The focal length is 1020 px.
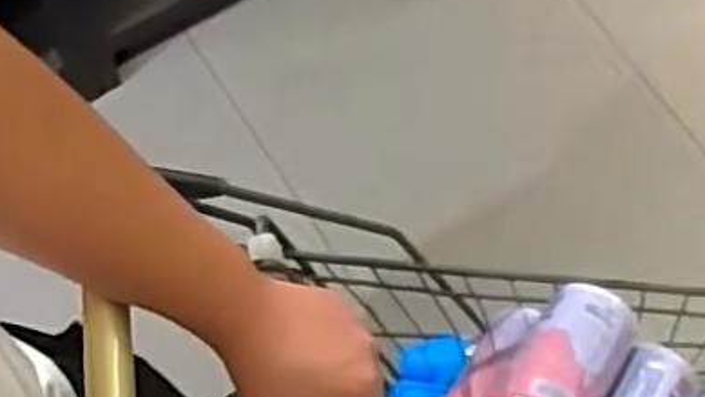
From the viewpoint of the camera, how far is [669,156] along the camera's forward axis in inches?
68.85

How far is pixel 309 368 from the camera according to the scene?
0.583 m

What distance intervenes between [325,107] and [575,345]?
3.670 feet

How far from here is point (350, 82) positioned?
5.934 feet

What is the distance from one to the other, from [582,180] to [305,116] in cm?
48.6

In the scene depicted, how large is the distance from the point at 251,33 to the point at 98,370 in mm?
1300

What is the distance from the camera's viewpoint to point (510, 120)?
180.5 centimetres

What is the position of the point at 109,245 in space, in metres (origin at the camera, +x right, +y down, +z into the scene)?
(-0.125, 0.024, 0.518)

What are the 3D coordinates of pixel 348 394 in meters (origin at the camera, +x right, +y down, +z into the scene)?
(-0.003, 0.114, 0.591)

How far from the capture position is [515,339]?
794 millimetres

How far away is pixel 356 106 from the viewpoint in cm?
180.8

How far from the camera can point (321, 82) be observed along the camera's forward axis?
5.907 feet

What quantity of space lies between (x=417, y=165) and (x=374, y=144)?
3.38 inches

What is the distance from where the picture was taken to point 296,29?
1792mm

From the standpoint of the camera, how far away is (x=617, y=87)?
1.783 m

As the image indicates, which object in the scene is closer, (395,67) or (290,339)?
(290,339)

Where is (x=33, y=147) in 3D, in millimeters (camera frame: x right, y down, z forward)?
(-149, -24, 468)

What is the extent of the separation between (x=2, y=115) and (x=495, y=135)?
4.640ft

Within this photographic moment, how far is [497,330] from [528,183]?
1009 millimetres

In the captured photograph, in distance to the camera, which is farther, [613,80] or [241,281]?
[613,80]
